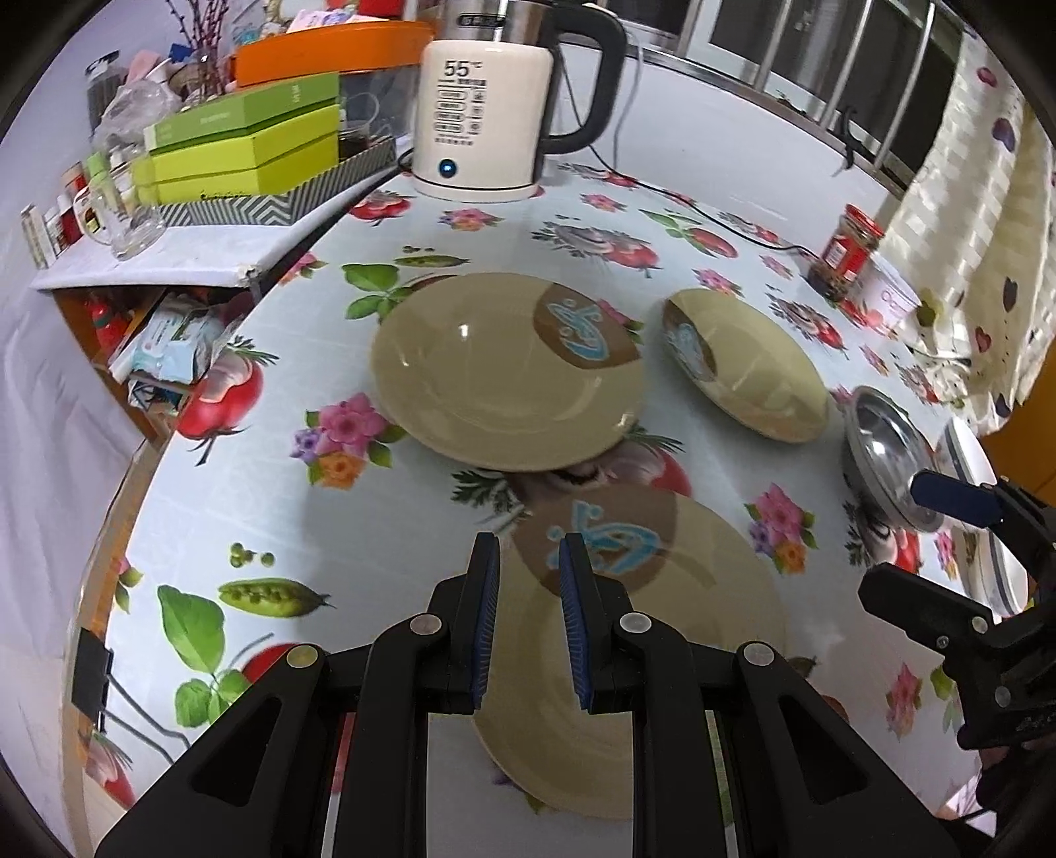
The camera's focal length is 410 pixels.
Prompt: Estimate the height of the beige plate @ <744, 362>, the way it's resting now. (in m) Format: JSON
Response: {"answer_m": 0.018}

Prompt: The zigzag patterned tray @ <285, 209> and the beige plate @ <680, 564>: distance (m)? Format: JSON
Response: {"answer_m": 0.429}

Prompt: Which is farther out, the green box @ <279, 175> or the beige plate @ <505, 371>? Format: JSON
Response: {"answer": "green box"}

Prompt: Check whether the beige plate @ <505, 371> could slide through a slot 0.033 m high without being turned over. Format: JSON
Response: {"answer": true}

